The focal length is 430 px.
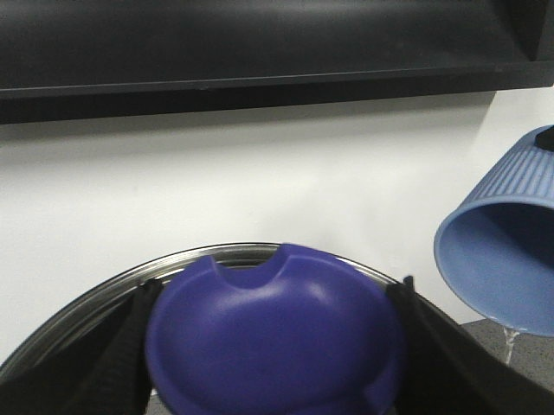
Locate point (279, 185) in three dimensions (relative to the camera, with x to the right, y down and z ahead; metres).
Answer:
(0.002, -0.005, 0.412)

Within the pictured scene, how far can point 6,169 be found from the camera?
1.118ft

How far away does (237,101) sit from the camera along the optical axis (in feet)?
1.03

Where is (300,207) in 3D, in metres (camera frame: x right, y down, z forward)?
(0.023, 0.017, 0.427)

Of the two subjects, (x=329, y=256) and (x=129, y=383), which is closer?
(x=129, y=383)

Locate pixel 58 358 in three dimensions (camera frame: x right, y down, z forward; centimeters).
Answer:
(-3.5, 2.7, 6.8)

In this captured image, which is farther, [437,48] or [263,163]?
[263,163]

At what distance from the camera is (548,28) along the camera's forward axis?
0.36 meters

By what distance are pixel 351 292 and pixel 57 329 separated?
12.4cm

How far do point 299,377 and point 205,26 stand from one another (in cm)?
27.7

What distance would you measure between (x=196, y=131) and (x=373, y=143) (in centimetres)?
17.5

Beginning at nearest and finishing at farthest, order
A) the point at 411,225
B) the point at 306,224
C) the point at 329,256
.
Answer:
the point at 329,256
the point at 306,224
the point at 411,225

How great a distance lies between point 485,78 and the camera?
1.207 feet

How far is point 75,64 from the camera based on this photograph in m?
0.28

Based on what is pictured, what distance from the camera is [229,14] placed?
31.8 cm

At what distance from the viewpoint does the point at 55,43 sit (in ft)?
0.93

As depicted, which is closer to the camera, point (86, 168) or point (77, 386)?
point (77, 386)

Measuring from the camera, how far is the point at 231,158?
15.37 inches

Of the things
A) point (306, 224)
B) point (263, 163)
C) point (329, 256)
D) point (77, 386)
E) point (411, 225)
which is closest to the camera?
point (77, 386)

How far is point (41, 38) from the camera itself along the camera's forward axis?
281 millimetres

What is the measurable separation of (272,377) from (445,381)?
3.5cm

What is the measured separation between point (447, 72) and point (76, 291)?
373mm

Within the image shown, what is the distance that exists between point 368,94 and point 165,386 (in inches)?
11.82
